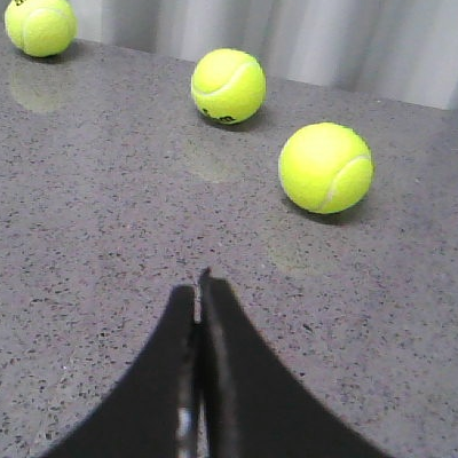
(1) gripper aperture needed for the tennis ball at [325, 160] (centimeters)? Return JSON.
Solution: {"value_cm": 6.6}
